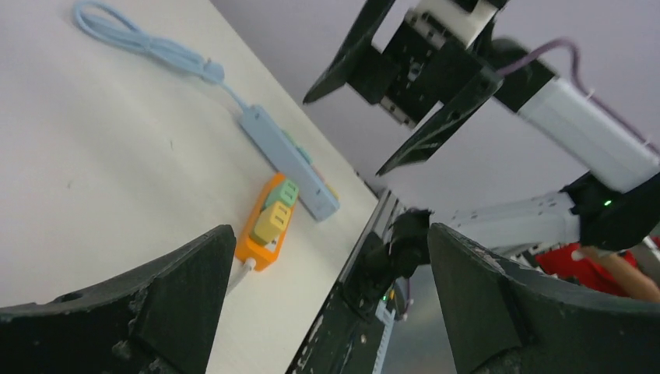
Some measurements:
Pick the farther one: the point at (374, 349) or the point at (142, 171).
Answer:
The farther one is the point at (374, 349).
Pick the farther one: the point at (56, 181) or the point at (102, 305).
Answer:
The farther one is the point at (56, 181).
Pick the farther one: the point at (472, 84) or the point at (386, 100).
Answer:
The farther one is the point at (386, 100).
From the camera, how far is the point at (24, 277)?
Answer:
The camera is 0.272 metres from the point at (24, 277).
